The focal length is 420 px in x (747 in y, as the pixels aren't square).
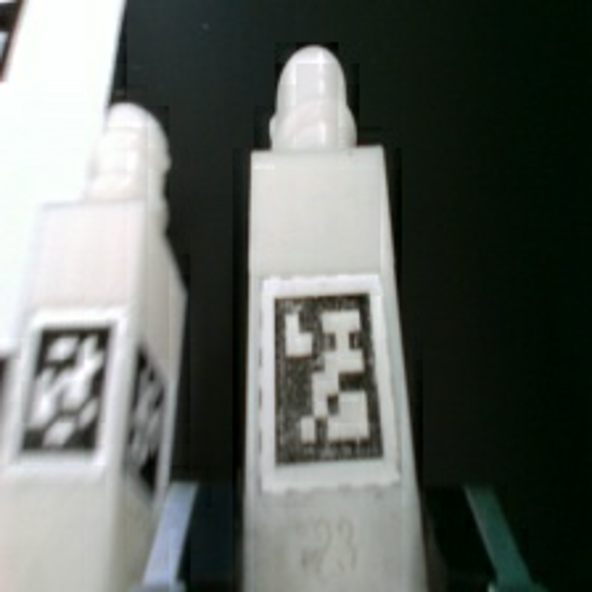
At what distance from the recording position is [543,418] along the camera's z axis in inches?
4.55

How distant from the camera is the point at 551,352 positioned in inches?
4.76

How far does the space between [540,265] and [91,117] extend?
0.162 m

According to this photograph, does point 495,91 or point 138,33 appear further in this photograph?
point 138,33

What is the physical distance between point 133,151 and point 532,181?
4.98 inches

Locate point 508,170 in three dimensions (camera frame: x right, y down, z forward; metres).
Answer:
(0.070, -0.023, 0.141)

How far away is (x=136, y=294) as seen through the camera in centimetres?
10.0

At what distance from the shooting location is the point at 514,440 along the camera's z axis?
11.4 centimetres

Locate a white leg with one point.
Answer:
[331,344]

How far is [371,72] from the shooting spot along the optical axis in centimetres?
15.9

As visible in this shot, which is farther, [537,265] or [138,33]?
[138,33]

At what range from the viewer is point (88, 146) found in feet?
0.517

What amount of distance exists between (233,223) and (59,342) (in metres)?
0.060

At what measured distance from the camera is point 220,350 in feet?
0.421

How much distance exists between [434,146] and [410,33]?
3.3 cm

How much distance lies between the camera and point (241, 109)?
158 mm

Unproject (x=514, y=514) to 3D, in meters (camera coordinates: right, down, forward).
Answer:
(0.055, 0.033, 0.109)

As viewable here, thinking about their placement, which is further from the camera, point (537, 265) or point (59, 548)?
point (537, 265)
